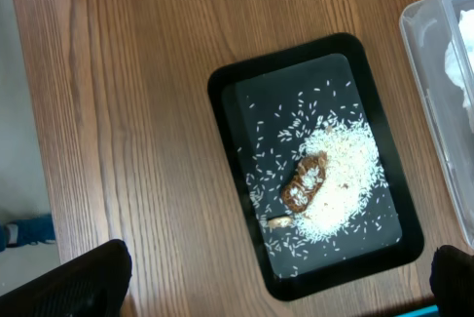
Am I right that the black tray at [256, 85] is wider than 11 cm?
A: No
B: Yes
B
distance from camera to the black tray at [256, 85]?
A: 4.3 cm
B: 39.6 cm
C: 18.8 cm
D: 9.0 cm
B
What is the longest measurement of the black tray at [256, 85]?
A: 13.4 cm
B: 61.8 cm
C: 28.7 cm
C
